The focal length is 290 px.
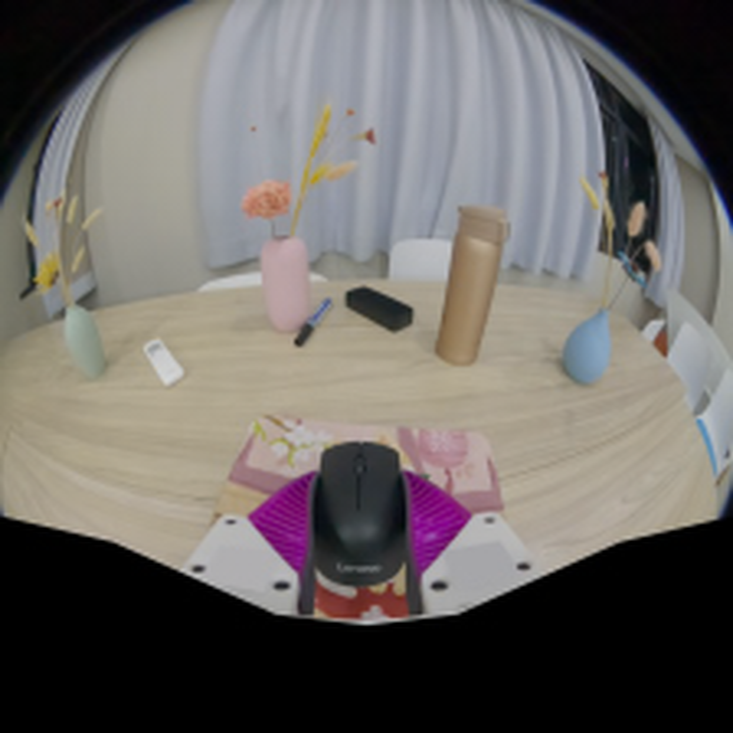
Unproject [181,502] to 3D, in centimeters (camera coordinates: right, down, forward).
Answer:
(-17.6, 13.0, 20.5)

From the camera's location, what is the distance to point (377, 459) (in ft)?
0.480

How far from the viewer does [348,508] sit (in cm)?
11.3

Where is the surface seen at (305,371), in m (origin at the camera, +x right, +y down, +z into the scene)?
(-0.080, 0.008, 0.369)

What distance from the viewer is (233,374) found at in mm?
354

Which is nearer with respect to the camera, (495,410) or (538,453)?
(538,453)

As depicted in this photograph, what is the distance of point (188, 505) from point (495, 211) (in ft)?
1.453

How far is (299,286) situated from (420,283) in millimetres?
338

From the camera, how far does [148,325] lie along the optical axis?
455mm

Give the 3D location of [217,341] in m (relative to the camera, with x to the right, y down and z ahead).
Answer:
(-0.239, -0.038, 0.414)

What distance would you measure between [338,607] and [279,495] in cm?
12.5

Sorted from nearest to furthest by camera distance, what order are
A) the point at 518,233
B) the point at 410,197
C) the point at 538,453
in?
the point at 538,453 → the point at 410,197 → the point at 518,233

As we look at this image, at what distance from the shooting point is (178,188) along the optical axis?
701 millimetres

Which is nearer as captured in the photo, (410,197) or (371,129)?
(371,129)

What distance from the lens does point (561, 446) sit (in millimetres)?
276

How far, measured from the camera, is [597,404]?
1.096ft

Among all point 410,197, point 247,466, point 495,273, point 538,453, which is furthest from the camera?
point 410,197

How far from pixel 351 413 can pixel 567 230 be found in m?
1.290

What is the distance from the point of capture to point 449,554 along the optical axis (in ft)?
0.248

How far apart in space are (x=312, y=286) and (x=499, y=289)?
45.7cm

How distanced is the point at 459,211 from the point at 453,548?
328 millimetres

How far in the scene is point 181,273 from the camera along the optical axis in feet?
2.989

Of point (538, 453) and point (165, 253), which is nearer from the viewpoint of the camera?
point (538, 453)
